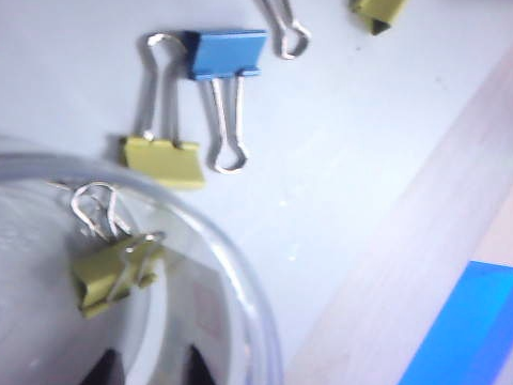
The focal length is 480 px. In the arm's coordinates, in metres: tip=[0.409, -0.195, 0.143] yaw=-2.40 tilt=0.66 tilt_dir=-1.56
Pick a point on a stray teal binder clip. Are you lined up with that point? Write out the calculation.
Stray teal binder clip: at (226, 55)
Spot straight below the gripper: (92, 296)
Offset right in the image ≈ 0.042 m
Offset up in the image ≈ 0.073 m
Image right, in the arm's axes = (cos(yaw), sin(yaw)) = (cos(-2.40), sin(-2.40)) = (-0.737, -0.675)
Image up, in the arm's axes = (-sin(yaw), cos(yaw)) = (0.675, -0.737)
Move = offset right × image right + offset up × image up = 0.042 × (-0.737, -0.675) + 0.073 × (0.675, -0.737) = (0.018, -0.082) m
New position = tip + move = (0.409, -0.195) + (0.018, -0.082) = (0.427, -0.277) m
Distance to move = √(0.018² + (-0.082)²) = 0.084 m
Lined up (within 0.02 m)? 0.084 ≥ 0.02, so no
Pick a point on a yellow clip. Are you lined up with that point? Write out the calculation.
Yellow clip: at (382, 0)
Spot straight below the gripper: (92, 296)
Offset right in the image ≈ 0.113 m
Offset up in the image ≈ 0.101 m
Image right, in the arm's axes = (cos(yaw), sin(yaw)) = (cos(-2.40), sin(-2.40)) = (-0.737, -0.675)
Image up, in the arm's axes = (-sin(yaw), cos(yaw)) = (0.675, -0.737)
Move = offset right × image right + offset up × image up = 0.113 × (-0.737, -0.675) + 0.101 × (0.675, -0.737) = (-0.015, -0.151) m
New position = tip + move = (0.409, -0.195) + (-0.015, -0.151) = (0.394, -0.346) m
Distance to move = √((-0.015)² + (-0.151)²) = 0.152 m
Lined up (within 0.02 m)? 0.152 ≥ 0.02, so no
